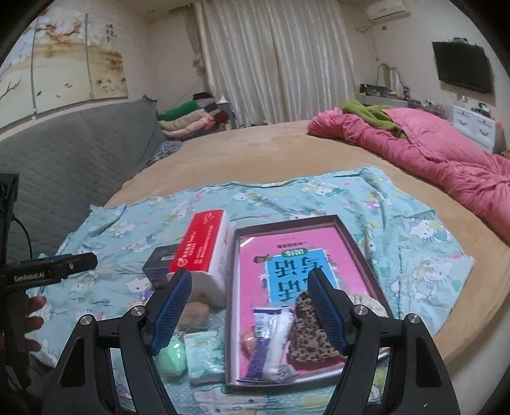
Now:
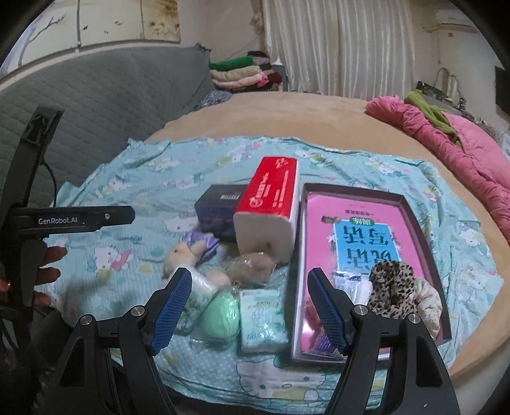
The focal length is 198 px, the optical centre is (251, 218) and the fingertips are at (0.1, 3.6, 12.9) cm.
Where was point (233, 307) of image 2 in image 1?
[179, 348]
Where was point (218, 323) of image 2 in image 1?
[168, 362]
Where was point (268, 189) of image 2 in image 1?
[193, 247]
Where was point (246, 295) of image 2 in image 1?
[188, 338]
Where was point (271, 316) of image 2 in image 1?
[208, 353]
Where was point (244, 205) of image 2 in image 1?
[174, 266]
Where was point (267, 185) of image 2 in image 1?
[193, 244]
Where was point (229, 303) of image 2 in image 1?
[175, 346]
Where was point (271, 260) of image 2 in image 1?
[203, 307]
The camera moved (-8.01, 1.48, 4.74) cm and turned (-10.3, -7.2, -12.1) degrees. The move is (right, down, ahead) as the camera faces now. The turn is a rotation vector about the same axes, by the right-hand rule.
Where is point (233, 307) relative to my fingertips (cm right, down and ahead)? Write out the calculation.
Match in image 1: (179, 348)
Lens distortion: too large to triangulate
Depth by eye: about 20.2 cm
Right of the camera: about -2.0 cm
Down from the camera: about 9.7 cm
From the fingertips = (right, down, depth) - fingertips = (-2.0, 9.7, 20.2) - (0.1, 3.6, 12.9) = (-2.1, 6.1, 7.3) cm
Would closing now pinch that exact spot? no
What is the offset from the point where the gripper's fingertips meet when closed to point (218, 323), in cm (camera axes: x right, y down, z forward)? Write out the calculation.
Match in image 1: (168, 362)
Lens distortion: too large to triangulate
Depth by eye: about 18.5 cm
Right of the camera: about -3.5 cm
Down from the camera: about 11.0 cm
From the fingertips = (right, down, depth) - fingertips = (-3.5, 11.0, 18.5) - (0.1, 3.6, 12.9) = (-3.6, 7.4, 5.6) cm
Would closing now pinch that exact spot? no
